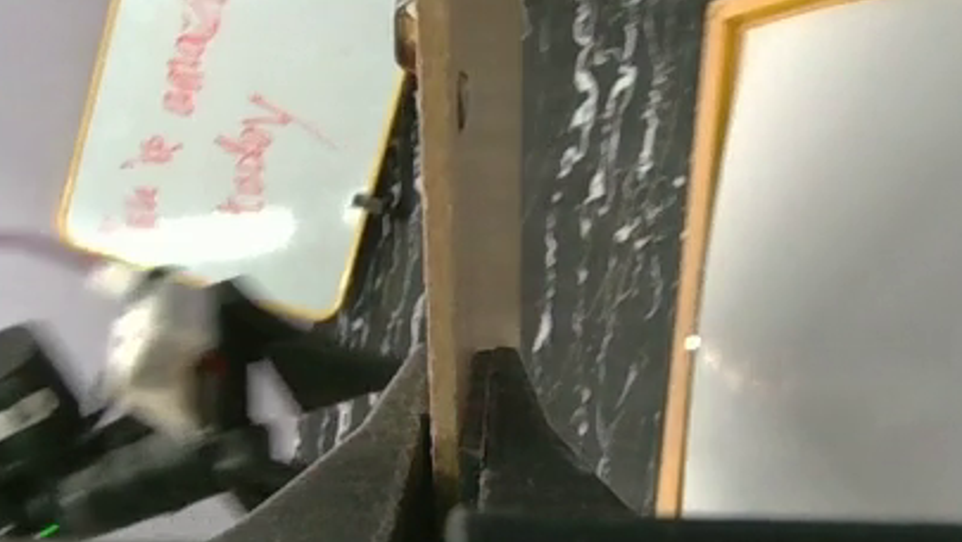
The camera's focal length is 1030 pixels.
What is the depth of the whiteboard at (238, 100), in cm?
95.0
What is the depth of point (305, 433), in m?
0.960
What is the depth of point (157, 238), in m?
0.956
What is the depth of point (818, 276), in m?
0.542
